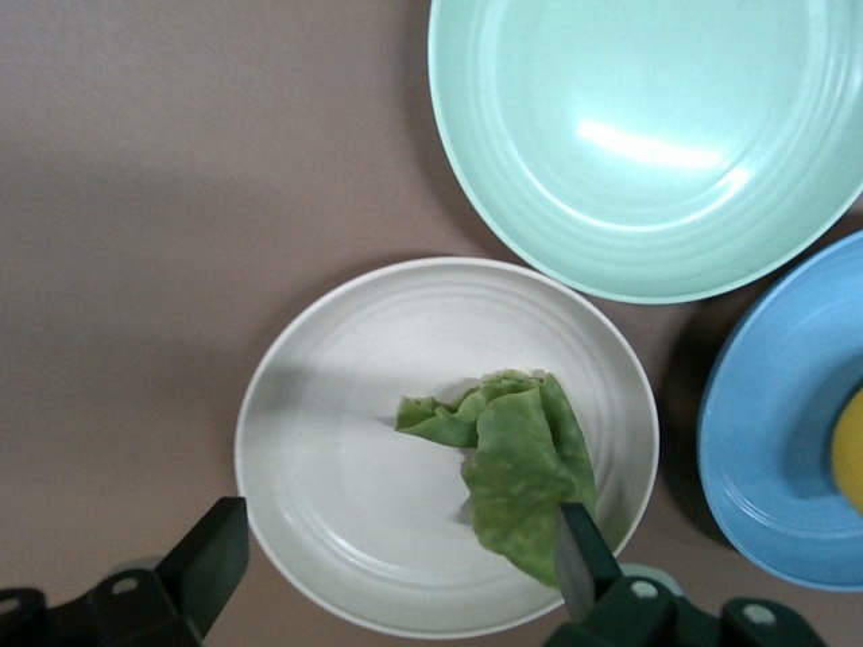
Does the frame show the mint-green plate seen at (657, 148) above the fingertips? Yes.
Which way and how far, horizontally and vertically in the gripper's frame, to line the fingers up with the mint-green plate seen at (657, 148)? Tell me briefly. Shift 10.8 cm right and 13.6 cm up.
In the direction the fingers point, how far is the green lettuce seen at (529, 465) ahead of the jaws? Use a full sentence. The along-axis distance from the fingertips to the green lettuce seen at (529, 465) works out to 8.5 cm.
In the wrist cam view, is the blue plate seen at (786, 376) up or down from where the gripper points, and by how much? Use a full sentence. In the gripper frame, the blue plate seen at (786, 376)'s up/down displacement from the approach line is 2.9 cm up.
